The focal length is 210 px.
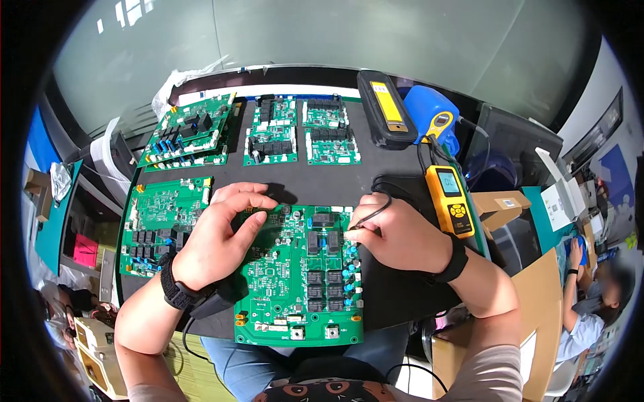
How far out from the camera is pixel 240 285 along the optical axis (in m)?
0.233

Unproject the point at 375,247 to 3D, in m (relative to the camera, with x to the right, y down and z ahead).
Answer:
(0.045, 0.051, 0.235)

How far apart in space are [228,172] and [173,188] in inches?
4.33

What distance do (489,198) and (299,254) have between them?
543 mm

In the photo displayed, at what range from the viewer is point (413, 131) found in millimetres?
371

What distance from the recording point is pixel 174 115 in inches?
12.78

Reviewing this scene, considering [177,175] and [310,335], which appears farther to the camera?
[177,175]

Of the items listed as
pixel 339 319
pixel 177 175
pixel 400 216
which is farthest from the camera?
pixel 177 175

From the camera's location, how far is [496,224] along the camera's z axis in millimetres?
902

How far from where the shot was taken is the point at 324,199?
0.318m

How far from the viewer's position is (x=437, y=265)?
0.203 meters

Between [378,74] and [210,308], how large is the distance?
0.573 meters

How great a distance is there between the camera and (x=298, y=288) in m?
0.253

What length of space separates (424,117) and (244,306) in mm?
450

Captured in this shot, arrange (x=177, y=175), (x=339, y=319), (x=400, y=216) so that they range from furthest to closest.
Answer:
(x=177, y=175), (x=339, y=319), (x=400, y=216)

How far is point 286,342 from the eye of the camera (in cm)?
21.7

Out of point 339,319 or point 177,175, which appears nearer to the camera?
point 339,319

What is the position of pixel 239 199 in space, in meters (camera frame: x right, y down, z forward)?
(-0.104, -0.005, 0.205)

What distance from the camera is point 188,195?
0.911 feet

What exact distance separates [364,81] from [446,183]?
0.951ft

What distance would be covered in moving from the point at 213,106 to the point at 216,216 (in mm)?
289

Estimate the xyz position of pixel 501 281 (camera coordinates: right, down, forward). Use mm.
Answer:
(231, 110, 204)
